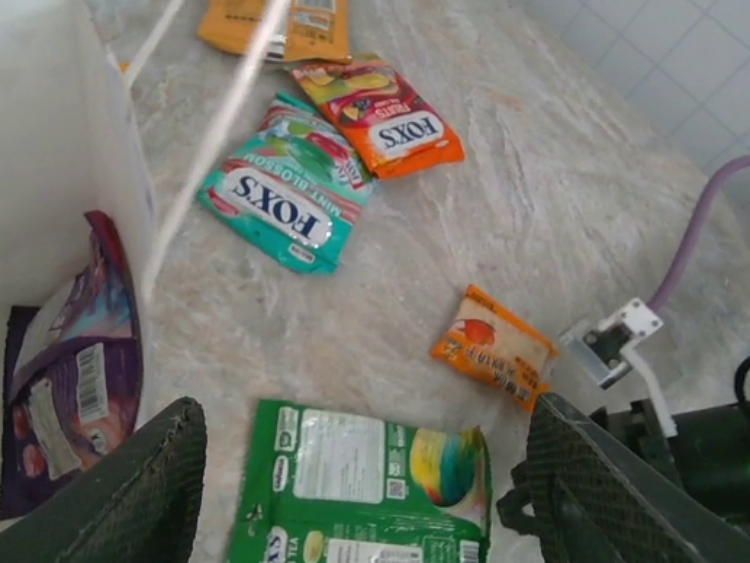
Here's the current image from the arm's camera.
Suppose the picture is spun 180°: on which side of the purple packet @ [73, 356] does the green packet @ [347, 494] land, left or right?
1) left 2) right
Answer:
1) left
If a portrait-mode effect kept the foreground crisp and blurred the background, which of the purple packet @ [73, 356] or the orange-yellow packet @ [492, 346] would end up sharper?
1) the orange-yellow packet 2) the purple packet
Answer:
2) the purple packet
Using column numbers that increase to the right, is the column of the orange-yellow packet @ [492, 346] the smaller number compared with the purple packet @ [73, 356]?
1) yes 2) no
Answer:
2) no
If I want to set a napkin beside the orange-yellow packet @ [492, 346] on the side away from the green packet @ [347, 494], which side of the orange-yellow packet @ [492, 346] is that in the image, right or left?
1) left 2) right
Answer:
2) right
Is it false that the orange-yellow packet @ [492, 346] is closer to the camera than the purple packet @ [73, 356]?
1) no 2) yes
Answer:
2) yes
